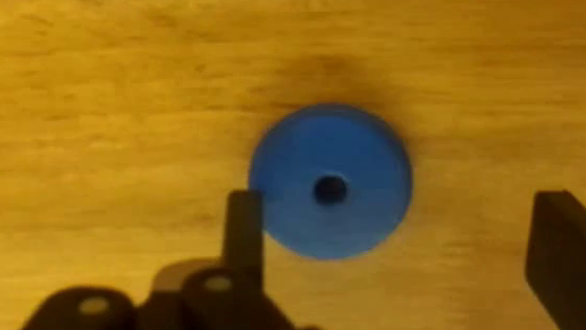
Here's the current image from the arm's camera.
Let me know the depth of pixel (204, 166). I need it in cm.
19.1 centimetres.
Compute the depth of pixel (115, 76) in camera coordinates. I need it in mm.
184 millimetres.
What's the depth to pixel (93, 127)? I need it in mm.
189 millimetres.
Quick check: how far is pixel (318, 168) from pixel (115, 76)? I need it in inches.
2.1 inches.
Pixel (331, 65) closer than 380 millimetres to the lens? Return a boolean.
True
